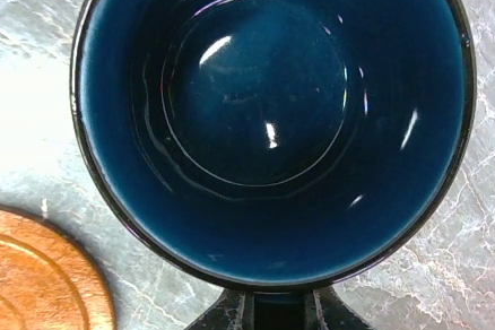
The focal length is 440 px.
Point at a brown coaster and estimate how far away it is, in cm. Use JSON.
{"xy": [14, 289], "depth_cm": 17.9}
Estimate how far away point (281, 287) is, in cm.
10.8
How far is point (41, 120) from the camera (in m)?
0.179
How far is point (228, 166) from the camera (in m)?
0.168
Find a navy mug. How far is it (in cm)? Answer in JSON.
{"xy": [272, 100], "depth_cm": 16.4}
